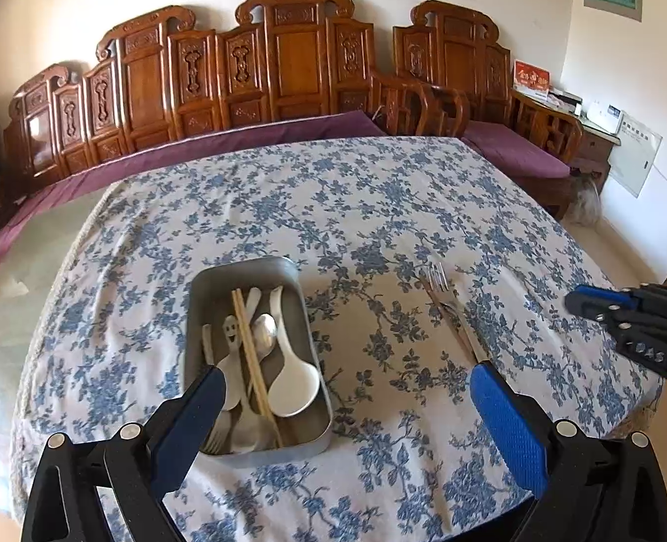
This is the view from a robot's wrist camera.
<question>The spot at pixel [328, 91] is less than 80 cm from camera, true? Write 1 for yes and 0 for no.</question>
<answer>0</answer>
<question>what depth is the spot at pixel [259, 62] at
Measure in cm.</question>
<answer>~108.0 cm</answer>
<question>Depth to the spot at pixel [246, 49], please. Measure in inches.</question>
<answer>~40.9 in</answer>
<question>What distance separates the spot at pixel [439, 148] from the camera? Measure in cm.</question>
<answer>~72.7 cm</answer>
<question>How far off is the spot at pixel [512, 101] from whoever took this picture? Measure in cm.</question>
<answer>~127.7 cm</answer>
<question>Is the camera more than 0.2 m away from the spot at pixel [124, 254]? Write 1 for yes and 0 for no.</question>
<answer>1</answer>
